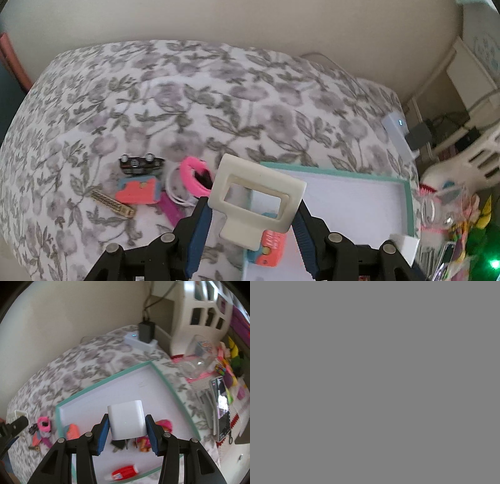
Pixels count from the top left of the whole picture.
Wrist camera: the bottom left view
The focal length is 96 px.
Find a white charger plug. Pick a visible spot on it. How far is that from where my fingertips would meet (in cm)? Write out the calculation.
Where the fingertips would meet: at (127, 417), depth ≈ 12.9 cm
White charger plug: at (127, 420), depth ≈ 10.5 cm
Forward = object depth − fingertip depth = 10.5 − 12.9 = -2.4 cm
Right of the fingertips ≈ 0.0 cm
Down from the fingertips ≈ -0.4 cm
Distance = √(forward² + right² + down²) = √((-2.4)² + 0.0² + (-0.4)²) = 2.4 cm
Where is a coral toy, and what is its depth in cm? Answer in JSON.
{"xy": [72, 431], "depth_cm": 18.9}
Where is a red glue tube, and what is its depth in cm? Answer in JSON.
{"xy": [123, 472], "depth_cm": 14.0}
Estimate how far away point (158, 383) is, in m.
0.238
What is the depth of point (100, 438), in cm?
7.5
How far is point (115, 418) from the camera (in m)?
0.106
